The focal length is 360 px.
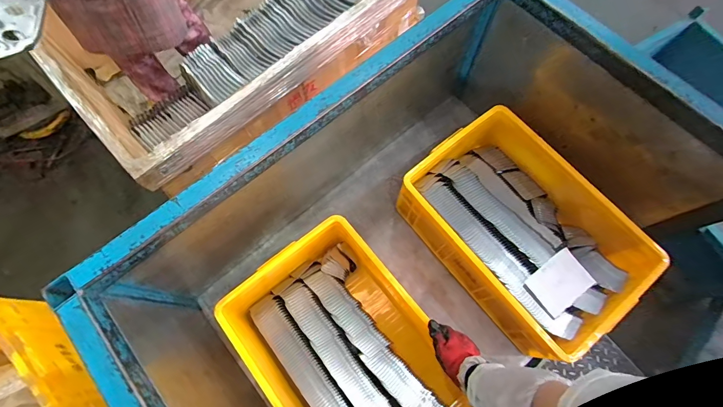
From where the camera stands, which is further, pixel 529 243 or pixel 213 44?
pixel 213 44

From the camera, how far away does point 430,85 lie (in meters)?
1.055

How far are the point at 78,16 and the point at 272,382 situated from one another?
1397 millimetres

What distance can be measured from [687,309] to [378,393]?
153.5cm

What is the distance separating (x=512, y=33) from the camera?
797 mm

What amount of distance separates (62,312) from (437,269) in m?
0.747

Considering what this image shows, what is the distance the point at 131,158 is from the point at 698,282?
2113 mm

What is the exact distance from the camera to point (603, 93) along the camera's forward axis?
717 mm

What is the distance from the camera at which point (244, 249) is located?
911mm

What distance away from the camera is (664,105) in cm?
64.9

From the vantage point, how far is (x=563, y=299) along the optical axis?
76.5 centimetres

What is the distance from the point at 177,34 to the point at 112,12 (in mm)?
272

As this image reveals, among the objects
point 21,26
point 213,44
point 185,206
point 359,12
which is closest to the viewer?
point 185,206

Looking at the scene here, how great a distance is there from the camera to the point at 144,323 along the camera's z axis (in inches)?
24.12

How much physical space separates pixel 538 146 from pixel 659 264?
34.8cm

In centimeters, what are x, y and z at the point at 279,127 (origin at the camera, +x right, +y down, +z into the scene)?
(-13.8, -12.7, 60.4)

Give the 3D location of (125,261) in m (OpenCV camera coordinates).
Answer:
(-0.355, 0.087, 0.539)

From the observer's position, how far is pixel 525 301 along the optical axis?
0.769 metres

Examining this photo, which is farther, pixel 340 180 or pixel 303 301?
pixel 340 180

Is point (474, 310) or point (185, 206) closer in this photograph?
point (185, 206)

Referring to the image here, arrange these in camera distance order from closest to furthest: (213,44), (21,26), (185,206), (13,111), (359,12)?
(185,206)
(21,26)
(359,12)
(213,44)
(13,111)

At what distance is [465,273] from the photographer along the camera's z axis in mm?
876

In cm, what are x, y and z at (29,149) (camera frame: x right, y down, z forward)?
(-176.7, -28.8, 191.3)
